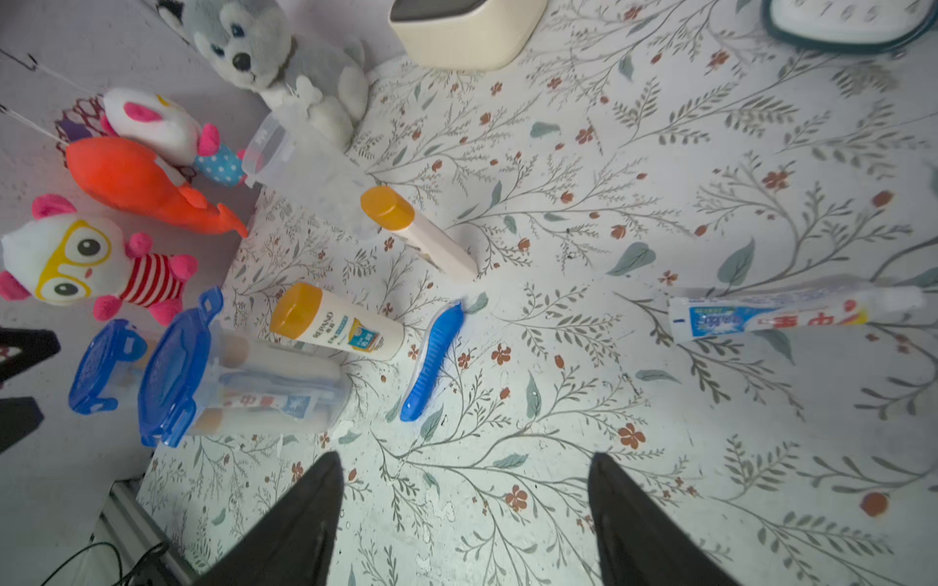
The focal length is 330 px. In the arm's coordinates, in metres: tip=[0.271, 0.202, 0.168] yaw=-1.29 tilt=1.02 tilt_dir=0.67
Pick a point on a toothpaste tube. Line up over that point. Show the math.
Toothpaste tube: at (848, 303)
Spot straight below the gripper: (592, 465)
Error right in the image ≈ 0.142 m
Error up in the image ≈ 0.071 m
Image right, in the arm's axes = (cos(yaw), sin(yaw)) = (cos(-1.29), sin(-1.29)) = (0.277, -0.961)
Image up, in the arm's axes = (-sin(yaw), cos(yaw)) = (0.961, 0.277)
Move = error right × image right + error up × image up = 0.142 × (0.277, -0.961) + 0.071 × (0.961, 0.277) = (0.108, -0.117) m
New position = tip + move = (0.271, 0.202) + (0.108, -0.117) = (0.379, 0.085) m
Length of the move = √(0.108² + (-0.117)²) = 0.159 m
Lined up to begin with (within 0.02 m)? 0.159 ≥ 0.02, so no
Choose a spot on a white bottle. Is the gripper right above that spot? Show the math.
White bottle: at (386, 206)
Spot straight below the gripper: (592, 465)
Error right in the image ≈ -0.084 m
Error up in the image ≈ 0.146 m
Image right, in the arm's axes = (cos(yaw), sin(yaw)) = (cos(-1.29), sin(-1.29)) = (0.277, -0.961)
Image up, in the arm's axes = (-sin(yaw), cos(yaw)) = (0.961, 0.277)
Move = error right × image right + error up × image up = -0.084 × (0.277, -0.961) + 0.146 × (0.961, 0.277) = (0.117, 0.121) m
New position = tip + move = (0.271, 0.202) + (0.117, 0.121) = (0.388, 0.323) m
Length of the move = √(0.117² + 0.121²) = 0.168 m
Lined up (within 0.02 m)? 0.168 ≥ 0.02, so no
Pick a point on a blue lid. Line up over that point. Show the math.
Blue lid: at (118, 345)
Spot straight below the gripper: (592, 465)
Error right in the image ≈ -0.421 m
Error up in the image ≈ 0.096 m
Image right, in the arm's axes = (cos(yaw), sin(yaw)) = (cos(-1.29), sin(-1.29)) = (0.277, -0.961)
Image up, in the arm's axes = (-sin(yaw), cos(yaw)) = (0.961, 0.277)
Move = error right × image right + error up × image up = -0.421 × (0.277, -0.961) + 0.096 × (0.961, 0.277) = (-0.024, 0.431) m
New position = tip + move = (0.271, 0.202) + (-0.024, 0.431) = (0.247, 0.633) m
Length of the move = √((-0.024)² + 0.431²) = 0.432 m
Lined up to begin with (within 0.02 m)? 0.432 ≥ 0.02, so no
